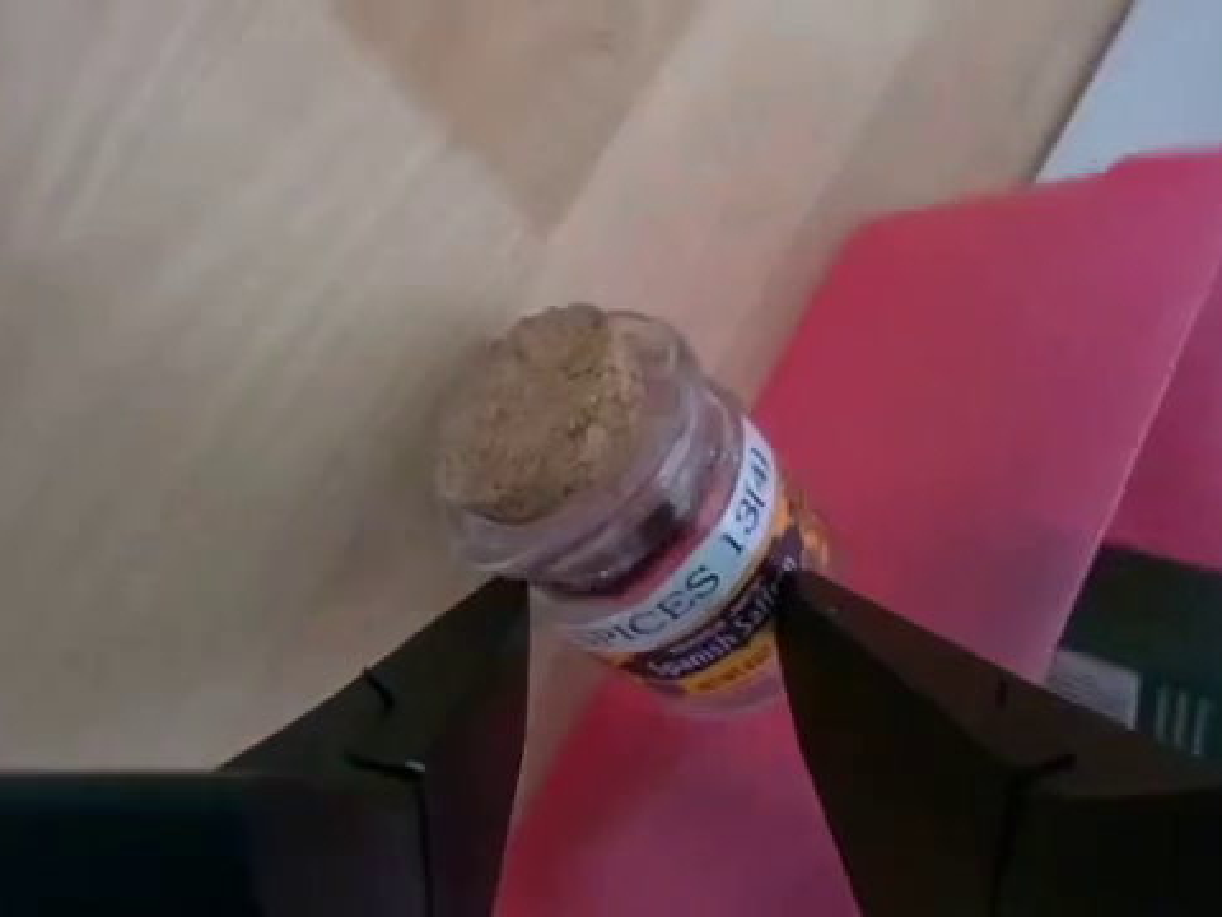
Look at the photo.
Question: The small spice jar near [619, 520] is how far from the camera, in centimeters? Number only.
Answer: 9.4

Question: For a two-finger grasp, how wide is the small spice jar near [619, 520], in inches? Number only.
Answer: 1.9

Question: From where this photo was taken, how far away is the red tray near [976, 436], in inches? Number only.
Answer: 4.8

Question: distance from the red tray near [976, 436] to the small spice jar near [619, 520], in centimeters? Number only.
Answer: 6.1

